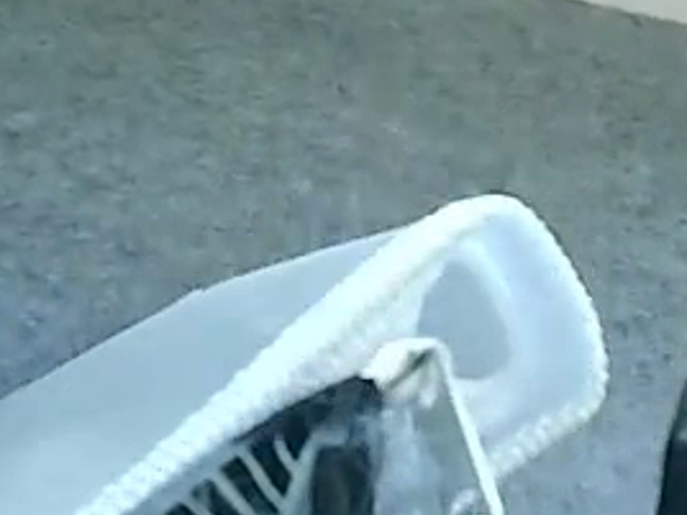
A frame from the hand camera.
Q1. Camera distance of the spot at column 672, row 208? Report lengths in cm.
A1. 43.9

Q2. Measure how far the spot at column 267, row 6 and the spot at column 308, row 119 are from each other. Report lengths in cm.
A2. 7.2

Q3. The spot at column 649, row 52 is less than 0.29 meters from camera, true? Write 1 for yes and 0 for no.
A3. 0

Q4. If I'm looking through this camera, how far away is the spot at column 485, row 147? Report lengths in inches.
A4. 17.5

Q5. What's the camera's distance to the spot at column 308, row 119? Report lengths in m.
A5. 0.438

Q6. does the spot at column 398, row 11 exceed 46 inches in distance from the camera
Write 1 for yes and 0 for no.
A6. 0

